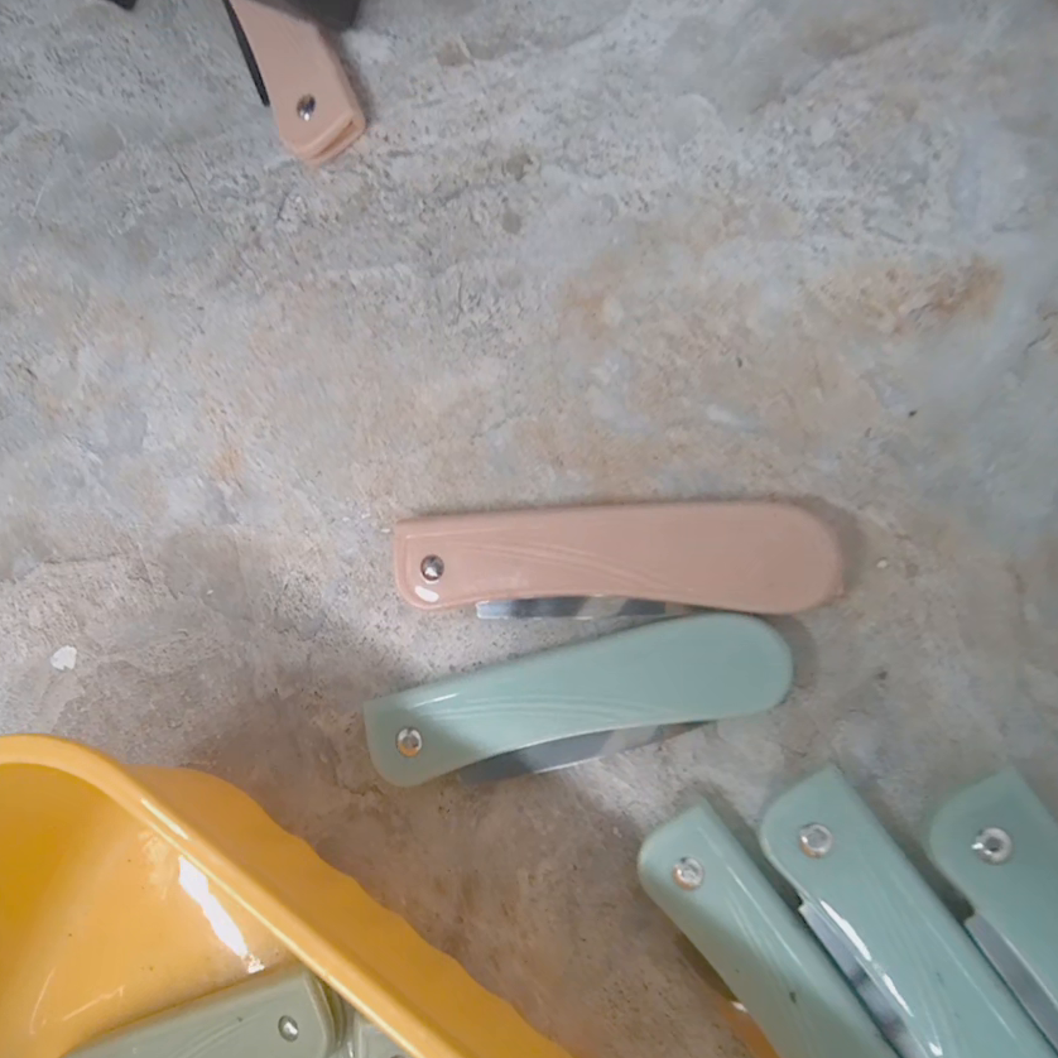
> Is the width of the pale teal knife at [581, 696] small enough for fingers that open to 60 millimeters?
Yes
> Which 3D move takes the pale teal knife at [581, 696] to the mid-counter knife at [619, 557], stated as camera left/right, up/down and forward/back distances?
8 millimeters to the right, 30 millimeters up, 1 millimeter back
